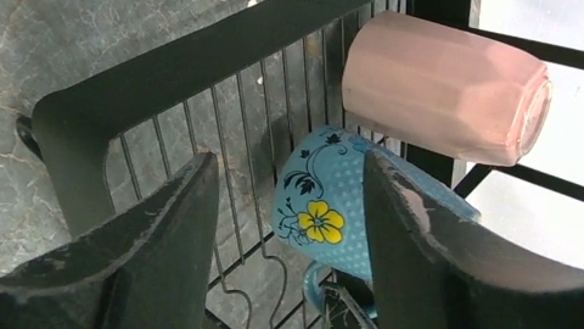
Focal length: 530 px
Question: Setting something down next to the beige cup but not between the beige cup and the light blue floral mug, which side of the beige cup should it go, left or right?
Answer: Right

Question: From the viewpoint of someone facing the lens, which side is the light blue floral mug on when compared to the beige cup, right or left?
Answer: Right

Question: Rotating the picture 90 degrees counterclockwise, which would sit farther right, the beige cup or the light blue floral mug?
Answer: The light blue floral mug

